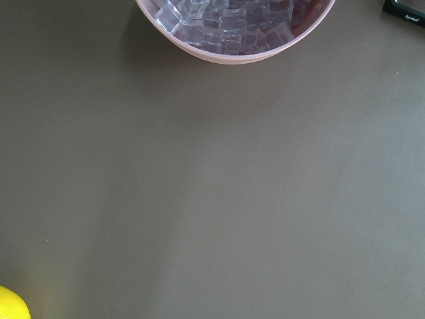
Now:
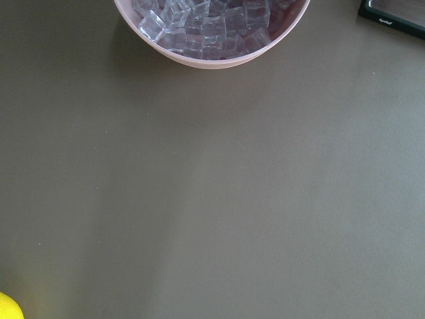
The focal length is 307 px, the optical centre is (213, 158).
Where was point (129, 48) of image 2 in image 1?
[143, 40]
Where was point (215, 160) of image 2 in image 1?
[229, 159]
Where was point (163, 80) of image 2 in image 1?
[177, 74]
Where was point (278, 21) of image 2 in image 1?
[300, 15]
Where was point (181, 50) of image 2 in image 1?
[198, 44]
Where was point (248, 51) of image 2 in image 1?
[268, 46]
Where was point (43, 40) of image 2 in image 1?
[53, 29]
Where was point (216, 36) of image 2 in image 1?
[235, 30]
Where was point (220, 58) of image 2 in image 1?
[238, 53]
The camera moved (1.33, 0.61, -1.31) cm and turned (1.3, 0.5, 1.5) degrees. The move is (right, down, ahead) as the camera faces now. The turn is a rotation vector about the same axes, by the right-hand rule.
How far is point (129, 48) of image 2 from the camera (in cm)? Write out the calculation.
Same point in image 1: (143, 40)
Lens distortion: small
With the camera's turn undone = (143, 40) rotated by (-1.3, -0.5, -1.5) degrees = (138, 50)
Disparity in x = 138 - 129 = 9 px, too small to triangulate
Depth ≈ 38.0 cm
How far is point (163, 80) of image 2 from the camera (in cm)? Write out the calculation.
Same point in image 1: (177, 74)
Lens distortion: small
With the camera's turn undone = (177, 74) rotated by (-1.3, -0.5, -1.5) degrees = (172, 82)
Disparity in x = 172 - 163 = 9 px, too small to triangulate
Depth ≈ 37.9 cm
